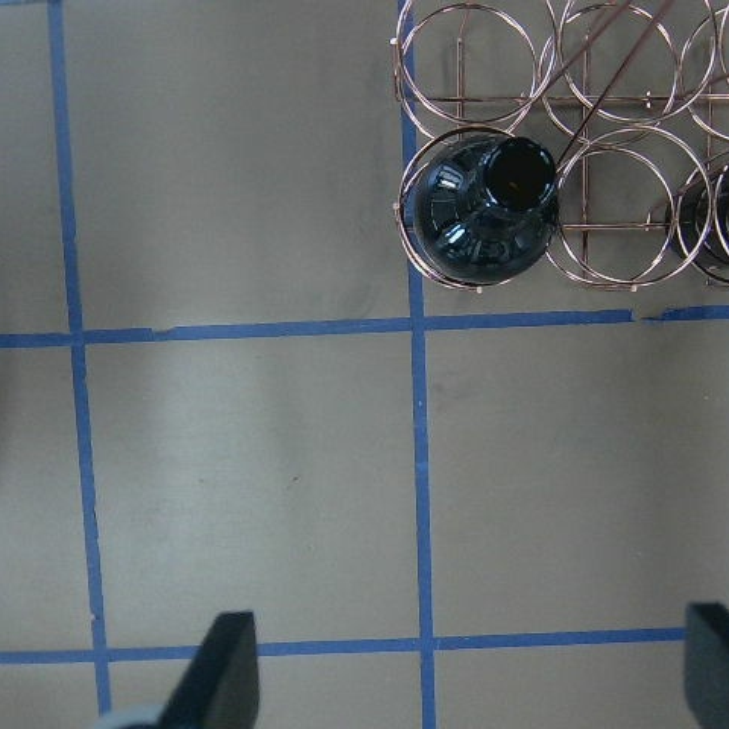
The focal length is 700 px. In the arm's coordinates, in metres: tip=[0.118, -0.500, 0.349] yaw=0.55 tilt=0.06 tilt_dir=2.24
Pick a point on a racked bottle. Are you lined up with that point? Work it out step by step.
Racked bottle: at (486, 198)
Spot straight below the gripper: (435, 427)
Gap right in the picture ≈ 0.015 m
Gap up in the picture ≈ 0.113 m
Picture right, in the arm's axes = (cos(yaw), sin(yaw)) = (cos(0.55), sin(0.55)) = (0.853, 0.523)
Picture up, in the arm's axes = (-sin(yaw), cos(yaw)) = (-0.523, 0.853)
Move = gap right × picture right + gap up × picture up = 0.015 × (0.853, 0.523) + 0.113 × (-0.523, 0.853) = (-0.046, 0.104) m
Target = tip + move = (0.118, -0.500) + (-0.046, 0.104) = (0.072, -0.396) m
Length of the move = √((-0.046)² + 0.104²) = 0.114 m
Lined up (within 0.02 m)? 0.114 ≥ 0.02, so no
